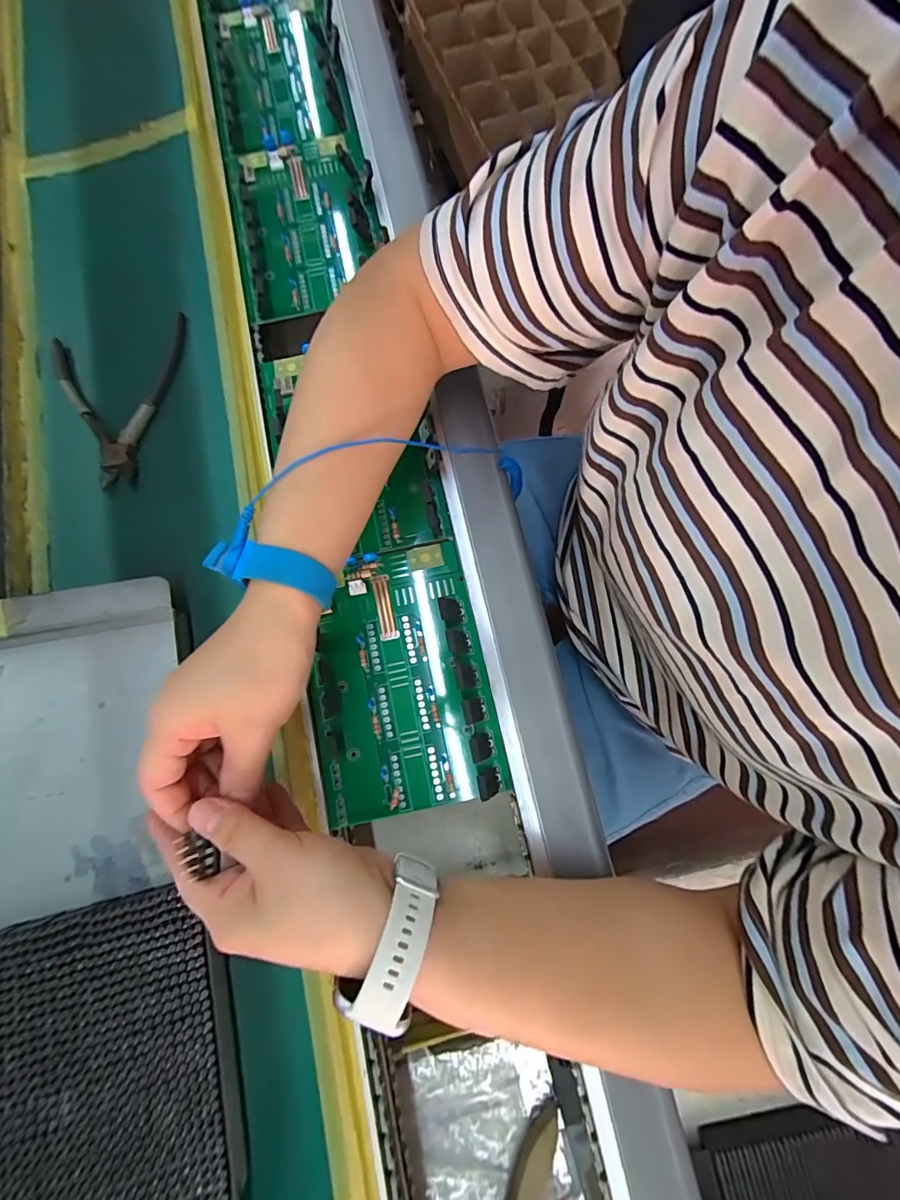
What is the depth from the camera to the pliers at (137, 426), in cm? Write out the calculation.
Opposite edges: (181, 313), (103, 489)
Physical size across the line of sight ≈ 15.5 cm
Size in the image = √((181 − 103)² + (489 − 313)²) = 193 px
Focal length ≈ 480 px
Distance from the camera = focal length × physical size / size in the image = 480 × 15.5 / 193 = 38.5 cm
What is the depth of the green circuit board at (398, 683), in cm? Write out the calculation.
Opposite edges: (383, 553), (434, 807)
Physical size across the line of sight ≈ 17.9 cm
Size in the image = √((434 − 383)² + (807 − 553)²) = 259 px
Distance from the camera = focal length × physical size / size in the image = 480 × 17.9 / 259 = 33.2 cm
